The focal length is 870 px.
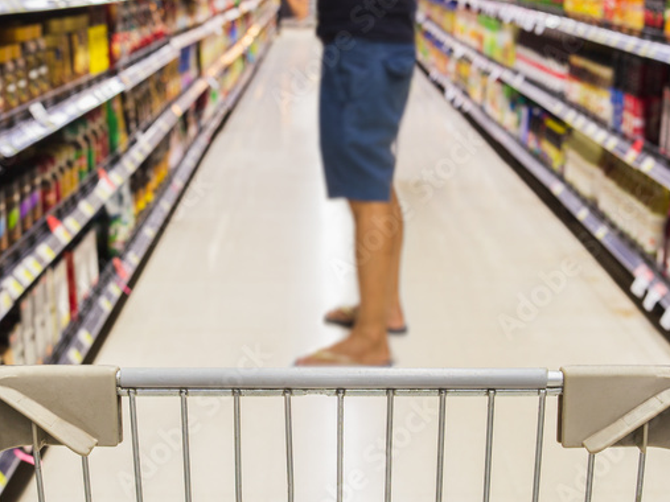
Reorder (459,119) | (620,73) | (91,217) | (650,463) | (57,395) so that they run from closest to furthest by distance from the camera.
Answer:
(57,395), (650,463), (91,217), (620,73), (459,119)

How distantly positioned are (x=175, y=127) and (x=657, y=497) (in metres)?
3.78

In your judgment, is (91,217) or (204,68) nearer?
(91,217)

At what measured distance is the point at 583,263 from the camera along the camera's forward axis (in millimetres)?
3986

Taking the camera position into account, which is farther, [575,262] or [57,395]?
[575,262]

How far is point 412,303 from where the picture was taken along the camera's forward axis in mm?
3498

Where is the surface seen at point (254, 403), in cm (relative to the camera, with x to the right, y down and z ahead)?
(-24, 45, 257)

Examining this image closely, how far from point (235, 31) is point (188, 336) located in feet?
20.5

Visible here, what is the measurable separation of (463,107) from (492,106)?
849 millimetres

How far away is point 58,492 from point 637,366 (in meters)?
1.65

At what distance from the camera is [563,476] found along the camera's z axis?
2267mm

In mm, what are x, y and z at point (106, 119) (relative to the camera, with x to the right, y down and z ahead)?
(-920, -529, 3431)

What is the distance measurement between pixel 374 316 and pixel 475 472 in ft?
2.34

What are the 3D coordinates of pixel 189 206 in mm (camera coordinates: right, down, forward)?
(-816, -248, 4820)

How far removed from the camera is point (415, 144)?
6.44 m

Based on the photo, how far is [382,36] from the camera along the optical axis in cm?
273

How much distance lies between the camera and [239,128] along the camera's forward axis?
23.2 ft

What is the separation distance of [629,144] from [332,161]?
1.47 m

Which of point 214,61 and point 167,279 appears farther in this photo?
point 214,61

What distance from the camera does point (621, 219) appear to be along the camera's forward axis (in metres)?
3.89

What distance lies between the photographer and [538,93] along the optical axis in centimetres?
500

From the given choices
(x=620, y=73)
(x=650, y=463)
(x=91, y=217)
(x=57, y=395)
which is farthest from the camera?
(x=620, y=73)

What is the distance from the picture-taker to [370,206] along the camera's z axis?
282cm
